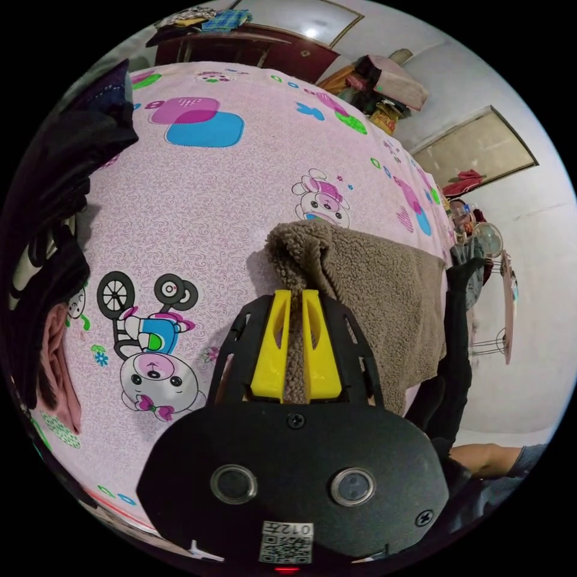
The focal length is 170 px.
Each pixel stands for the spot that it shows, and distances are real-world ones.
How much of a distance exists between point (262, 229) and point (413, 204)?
544mm

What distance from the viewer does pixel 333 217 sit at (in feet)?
0.82

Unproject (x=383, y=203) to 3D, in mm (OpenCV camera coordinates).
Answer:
(217, -207, 327)

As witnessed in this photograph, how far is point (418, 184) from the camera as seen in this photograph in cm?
51.2

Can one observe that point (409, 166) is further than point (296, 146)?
Yes

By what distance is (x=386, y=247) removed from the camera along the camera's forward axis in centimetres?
23.7

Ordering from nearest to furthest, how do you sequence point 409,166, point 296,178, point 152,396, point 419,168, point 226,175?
point 152,396
point 226,175
point 296,178
point 409,166
point 419,168

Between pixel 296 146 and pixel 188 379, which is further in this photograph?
pixel 296 146

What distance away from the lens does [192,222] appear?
0.16 m

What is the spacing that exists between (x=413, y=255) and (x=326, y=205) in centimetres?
20.4

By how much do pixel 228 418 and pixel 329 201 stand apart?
0.29m

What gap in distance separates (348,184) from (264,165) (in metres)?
0.17

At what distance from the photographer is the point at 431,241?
18.22 inches

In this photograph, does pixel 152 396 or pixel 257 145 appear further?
pixel 257 145

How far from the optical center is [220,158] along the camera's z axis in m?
0.18

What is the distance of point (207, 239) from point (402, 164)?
0.77 metres

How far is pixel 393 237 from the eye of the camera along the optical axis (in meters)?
0.33

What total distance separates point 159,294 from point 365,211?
357 millimetres

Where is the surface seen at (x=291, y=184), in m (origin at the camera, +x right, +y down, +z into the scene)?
(0.002, -0.160, 0.223)

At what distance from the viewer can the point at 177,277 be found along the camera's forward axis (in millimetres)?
153

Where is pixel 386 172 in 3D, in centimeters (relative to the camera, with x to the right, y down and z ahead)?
(28.4, -35.1, 37.1)

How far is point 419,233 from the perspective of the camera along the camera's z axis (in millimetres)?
411

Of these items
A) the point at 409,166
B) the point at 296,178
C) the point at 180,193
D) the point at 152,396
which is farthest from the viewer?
the point at 409,166
